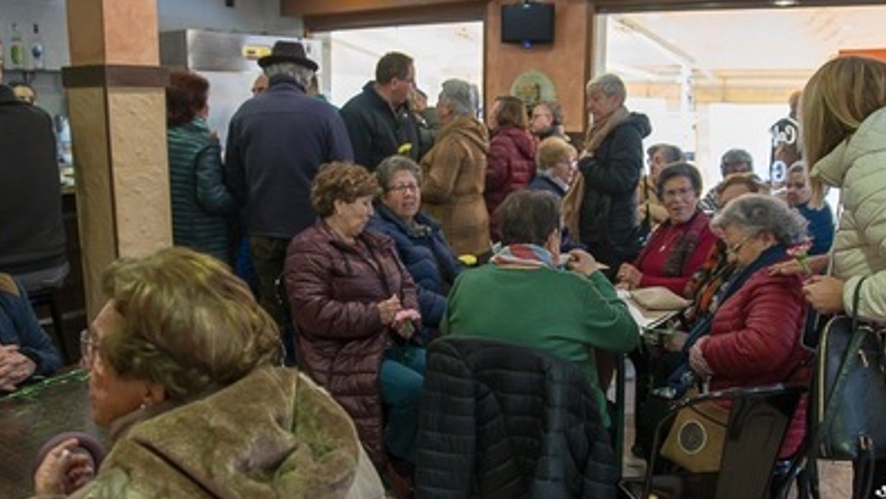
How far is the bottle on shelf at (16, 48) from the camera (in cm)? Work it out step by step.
Opposite edges: (16, 23), (16, 68)
Actual span ≈ 36.6 cm
Span in pixels = 68 - 23 = 45 px
Focal length ≈ 830 px
Distance from the camera = focal length * actual span / span in pixels = 830 * 36.6 / 45 = 675.1 cm
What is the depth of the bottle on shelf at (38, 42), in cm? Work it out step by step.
Opposite edges: (38, 22), (38, 68)
Actual span ≈ 38.8 cm
Span in pixels = 68 - 22 = 46 px
Distance from the camera = focal length * actual span / span in pixels = 830 * 38.8 / 46 = 700.1 cm
